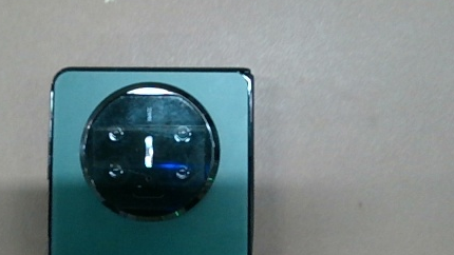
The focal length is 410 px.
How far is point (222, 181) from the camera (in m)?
0.137
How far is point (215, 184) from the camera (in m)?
0.136
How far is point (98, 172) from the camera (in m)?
0.135
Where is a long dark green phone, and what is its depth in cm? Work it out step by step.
Position in the image: (149, 171)
Edge pixels: (50, 222), (250, 222)
Span in the image = 250 − 50 = 200 px
Physical span ≈ 6.7 cm
Depth = focal length × physical span ÷ span in the image = 410 × 6.7 ÷ 200 = 13.7 cm
